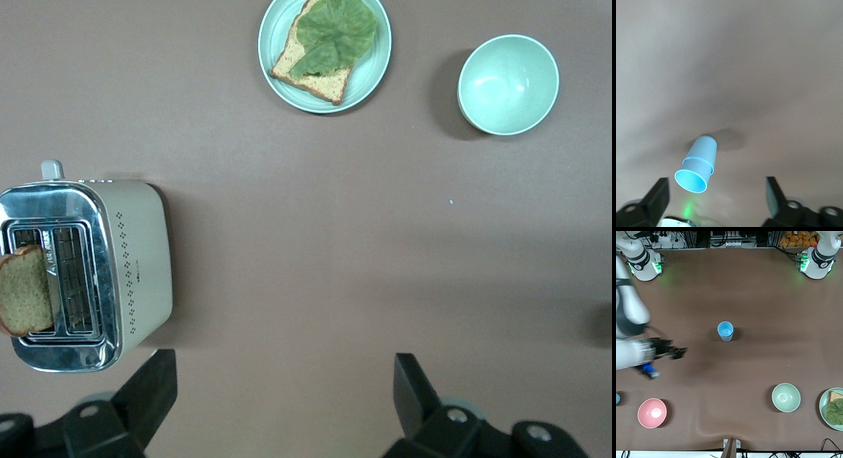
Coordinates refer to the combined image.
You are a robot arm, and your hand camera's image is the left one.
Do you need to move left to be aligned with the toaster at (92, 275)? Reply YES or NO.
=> YES.
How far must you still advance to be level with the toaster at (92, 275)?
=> About 12 inches.
